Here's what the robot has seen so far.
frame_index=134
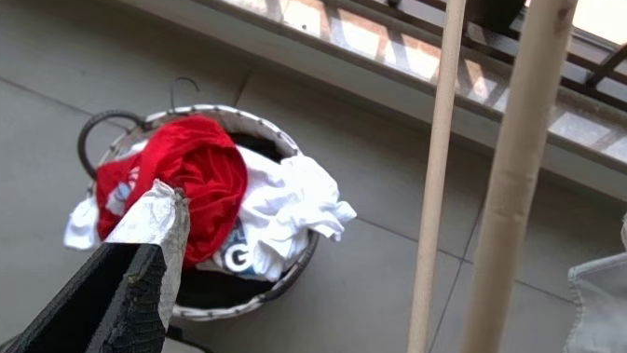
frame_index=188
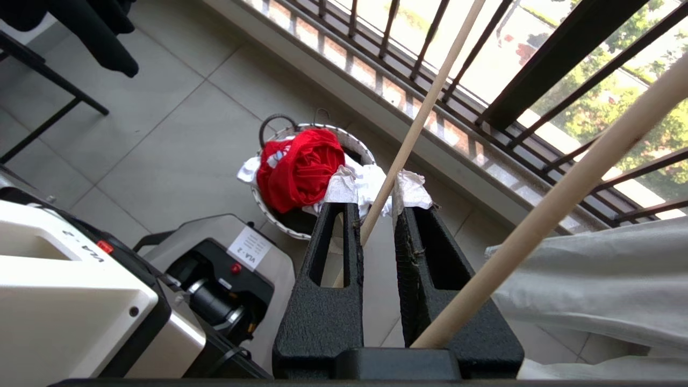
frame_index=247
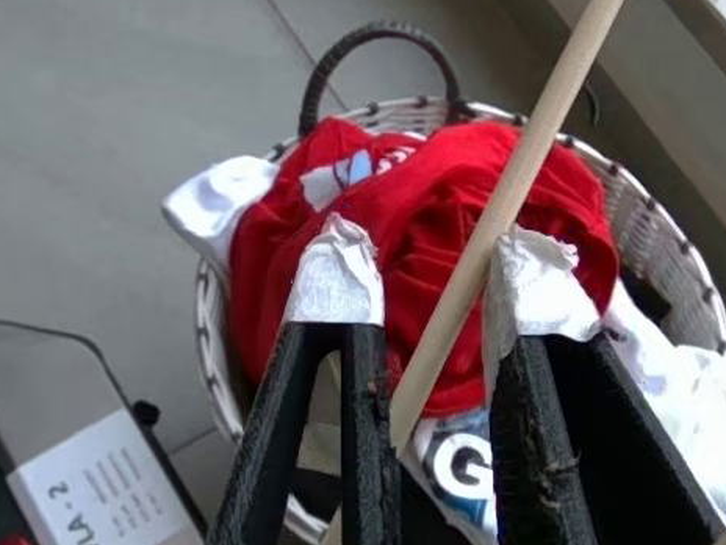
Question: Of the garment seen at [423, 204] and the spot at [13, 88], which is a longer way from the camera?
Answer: spot at [13, 88]

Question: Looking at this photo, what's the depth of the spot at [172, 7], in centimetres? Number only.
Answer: 119.3

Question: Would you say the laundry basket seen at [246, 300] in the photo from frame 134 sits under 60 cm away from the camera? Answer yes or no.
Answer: no

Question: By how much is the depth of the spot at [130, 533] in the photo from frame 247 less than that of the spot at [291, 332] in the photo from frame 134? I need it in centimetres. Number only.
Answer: 55.3

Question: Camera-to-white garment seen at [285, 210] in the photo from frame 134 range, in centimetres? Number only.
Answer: 94.4

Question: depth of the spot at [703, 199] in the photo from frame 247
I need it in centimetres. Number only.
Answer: 105.5

